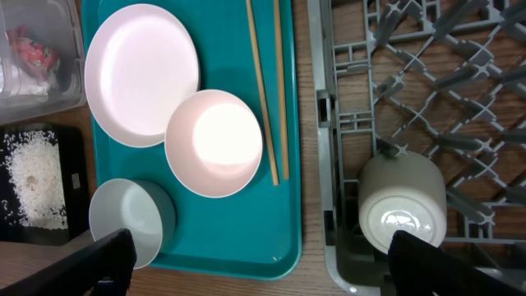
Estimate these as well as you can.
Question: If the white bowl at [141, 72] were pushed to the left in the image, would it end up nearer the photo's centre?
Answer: no

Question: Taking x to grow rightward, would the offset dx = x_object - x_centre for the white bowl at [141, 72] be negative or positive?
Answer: negative

